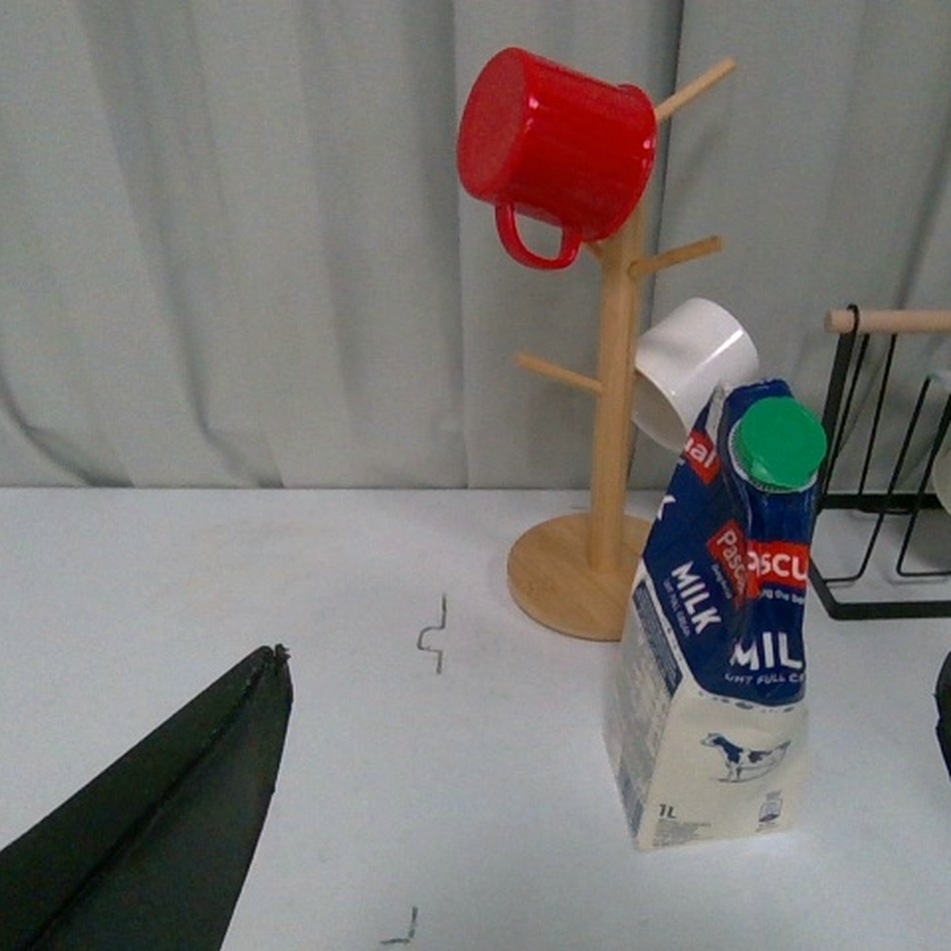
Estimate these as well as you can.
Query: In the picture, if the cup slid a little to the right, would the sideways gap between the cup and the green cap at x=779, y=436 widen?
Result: no
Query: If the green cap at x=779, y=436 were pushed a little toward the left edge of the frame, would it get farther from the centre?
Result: no
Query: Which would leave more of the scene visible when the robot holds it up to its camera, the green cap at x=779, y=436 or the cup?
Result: the green cap
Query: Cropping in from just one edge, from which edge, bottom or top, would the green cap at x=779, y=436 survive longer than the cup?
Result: top
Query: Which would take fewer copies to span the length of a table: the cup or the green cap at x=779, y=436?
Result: the cup
